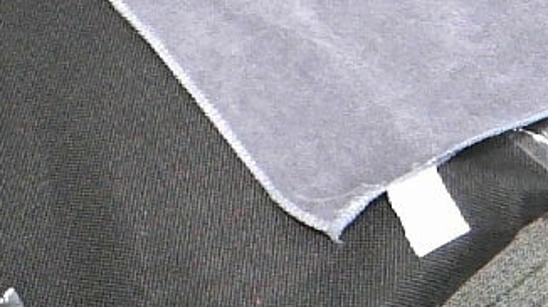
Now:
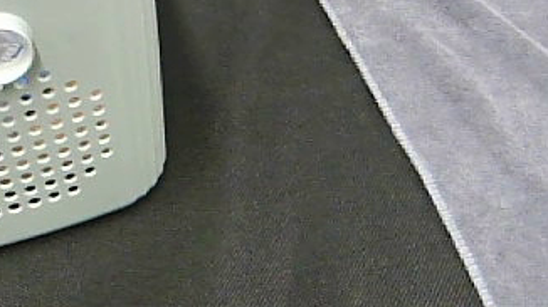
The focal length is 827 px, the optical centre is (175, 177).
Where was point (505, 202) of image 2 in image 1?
[234, 48]
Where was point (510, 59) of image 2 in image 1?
out of view
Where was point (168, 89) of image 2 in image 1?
out of view
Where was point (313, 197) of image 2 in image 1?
[50, 97]
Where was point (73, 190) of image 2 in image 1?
out of view
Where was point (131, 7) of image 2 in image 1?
out of view
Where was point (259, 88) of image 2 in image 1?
out of view
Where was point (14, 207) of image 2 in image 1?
out of view
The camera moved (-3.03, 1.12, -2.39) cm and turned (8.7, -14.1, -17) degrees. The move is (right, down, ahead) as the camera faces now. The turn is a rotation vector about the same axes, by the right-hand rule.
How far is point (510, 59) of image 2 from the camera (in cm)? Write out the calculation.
In image 1: out of view, so can't triangulate
Estimated depth ~ 51.3 cm
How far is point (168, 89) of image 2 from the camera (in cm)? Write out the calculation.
In image 1: out of view, so can't triangulate
Estimated depth ~ 51.7 cm
